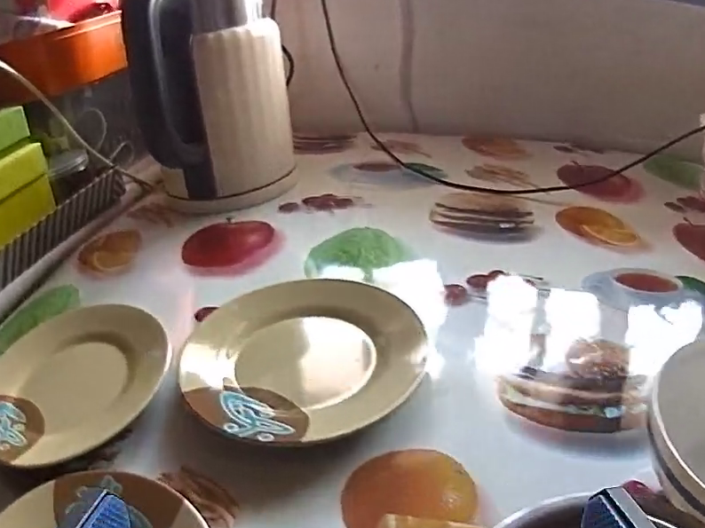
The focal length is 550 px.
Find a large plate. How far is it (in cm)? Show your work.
Location: (299, 362)
Opposite edges: (180, 361), (425, 361)
Apparent size = 425 - 180 = 245 px
True size ≈ 14.5 cm
Distance from the camera = focal length * true size / apparent size = 550 * 14.5 / 245 = 32.6 cm
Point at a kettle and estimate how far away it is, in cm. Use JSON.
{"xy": [201, 42], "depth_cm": 42.0}
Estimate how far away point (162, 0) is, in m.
0.361
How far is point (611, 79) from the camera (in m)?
0.551
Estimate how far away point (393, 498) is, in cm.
25.5
